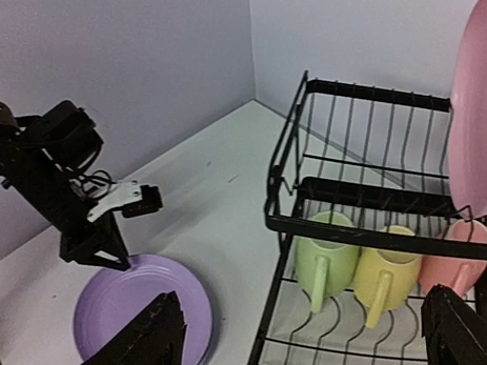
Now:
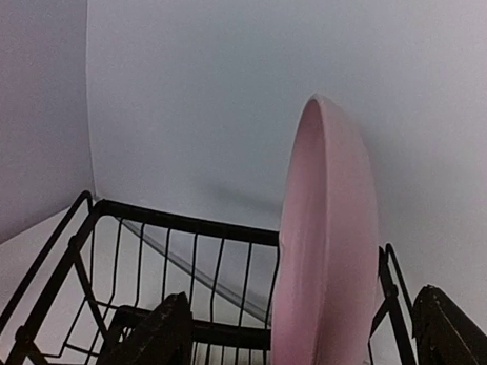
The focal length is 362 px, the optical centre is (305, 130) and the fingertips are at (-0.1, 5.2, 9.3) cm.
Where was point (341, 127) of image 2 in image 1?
out of view
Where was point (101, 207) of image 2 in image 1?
[312, 86]
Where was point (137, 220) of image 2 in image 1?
[344, 95]
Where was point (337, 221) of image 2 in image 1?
out of view
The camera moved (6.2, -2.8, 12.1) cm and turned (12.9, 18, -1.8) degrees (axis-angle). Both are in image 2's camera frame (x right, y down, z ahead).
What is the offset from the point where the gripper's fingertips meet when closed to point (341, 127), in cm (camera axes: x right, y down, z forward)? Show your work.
In image 1: out of view, so can't triangulate
Estimated depth ≈ 15.2 cm
Right of the camera = (x − centre x) × depth / focal length = (341 − 305) × 15.2 / 362 = 1.5 cm
Down from the camera = (y − centre y) × depth / focal length = (127 − 130) × 15.2 / 362 = -0.1 cm
From the fingertips = (right, down, depth) − fingertips = (1.5, -0.1, 15.2) − (-0.1, 5.2, 9.3) = (1.6, -5.3, 5.9) cm
Between the fingers? no
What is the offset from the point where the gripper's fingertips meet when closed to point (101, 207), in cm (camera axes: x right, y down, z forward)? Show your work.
In image 1: (312, 86)
Lens distortion: too large to triangulate
Estimated depth ≈ 28.2 cm
Right of the camera ≈ -18.1 cm
Down from the camera ≈ 6.9 cm
From the fingertips = (right, down, depth) − fingertips = (-18.1, 6.9, 28.2) − (-0.1, 5.2, 9.3) = (-18.0, 1.7, 18.9) cm
Between the fingers? no
